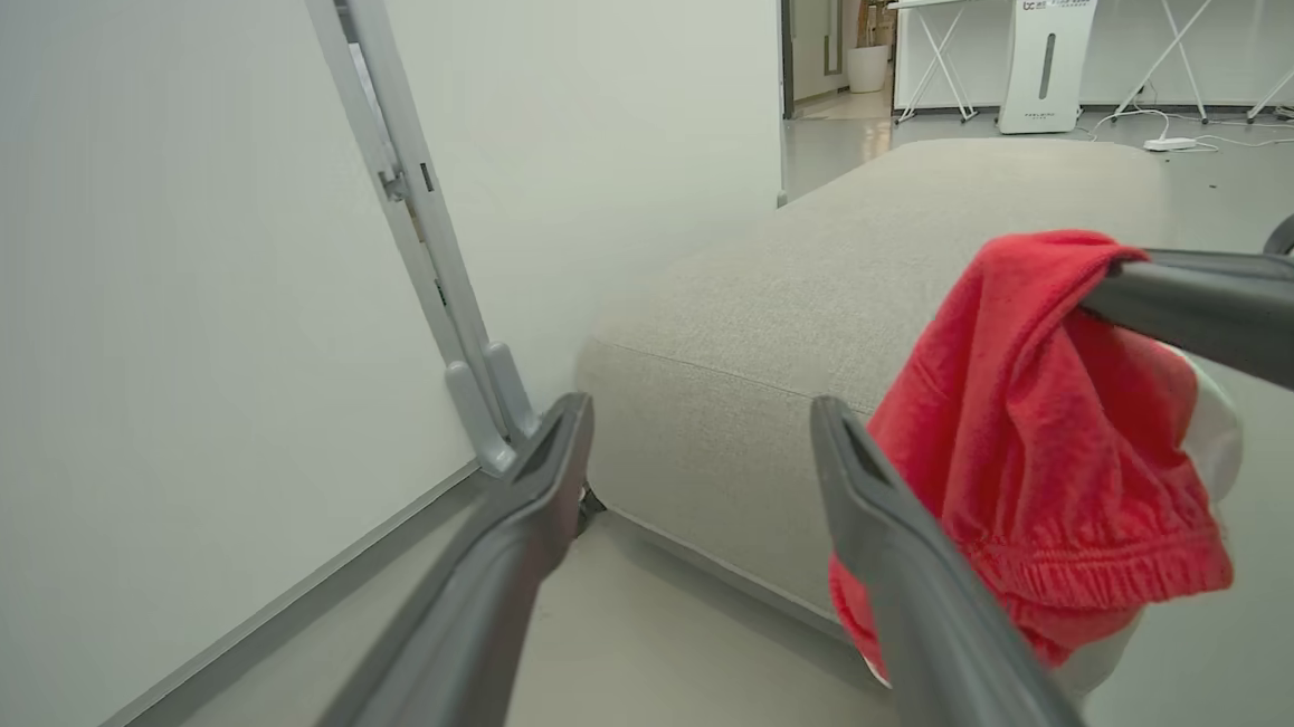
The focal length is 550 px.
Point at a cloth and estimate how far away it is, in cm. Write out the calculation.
Position in the image: (1029, 424)
Opposite edges: (968, 268), (1145, 603)
Span in pixels = sqrt((1145 - 968)^2 + (603 - 268)^2) = 379 px
True span ≈ 9.3 cm
Depth = focal length * true span / span in pixels = 550 * 9.3 / 379 = 13.5 cm
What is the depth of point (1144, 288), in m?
0.123
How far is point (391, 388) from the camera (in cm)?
71.1
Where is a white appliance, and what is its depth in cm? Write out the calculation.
Position in the image: (1020, 120)
Opposite edges: (1009, 60), (1081, 70)
Span in pixels = sqrt((1081 - 1009)^2 + (70 - 60)^2) = 73 px
True span ≈ 34.4 cm
Depth = focal length * true span / span in pixels = 550 * 34.4 / 73 = 259.2 cm
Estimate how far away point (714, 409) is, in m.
0.490
